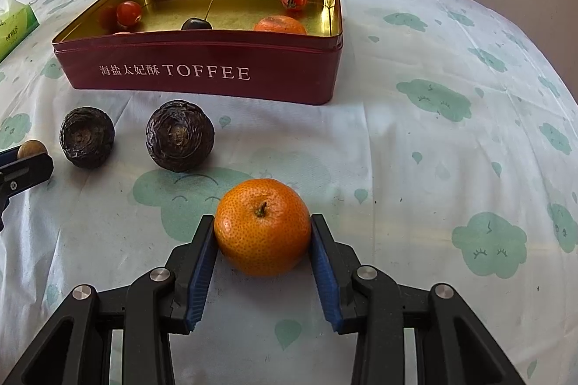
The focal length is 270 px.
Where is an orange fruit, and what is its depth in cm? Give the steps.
Pixel: (261, 219)
Endpoints: (214, 227), (310, 227)
Size in the image = 310 - 214 = 96 px
True size ≈ 3.8 cm
Depth = focal length * true size / size in the image = 270 * 3.8 / 96 = 10.7 cm
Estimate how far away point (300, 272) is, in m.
0.114
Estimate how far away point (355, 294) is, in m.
0.070
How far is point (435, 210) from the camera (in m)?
0.128
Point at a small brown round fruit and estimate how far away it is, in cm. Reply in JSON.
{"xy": [33, 146], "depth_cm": 13.1}
